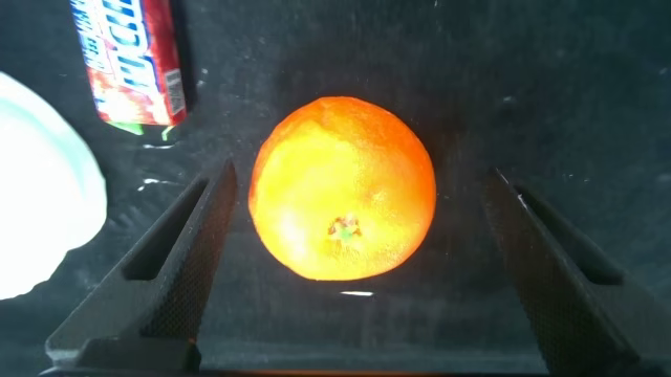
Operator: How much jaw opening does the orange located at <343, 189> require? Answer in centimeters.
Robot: The span of the orange located at <343, 189> from edge to edge is 6.7 centimeters.
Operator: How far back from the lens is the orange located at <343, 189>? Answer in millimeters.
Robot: The z-distance from the camera to the orange located at <343, 189> is 112 millimeters.
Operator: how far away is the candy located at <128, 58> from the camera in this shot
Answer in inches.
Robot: Relative to the camera, the candy located at <128, 58> sits at a depth of 4.8 inches.
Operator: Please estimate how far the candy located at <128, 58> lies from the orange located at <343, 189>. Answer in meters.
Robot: Between the candy located at <128, 58> and the orange located at <343, 189>, the distance is 0.090 meters.
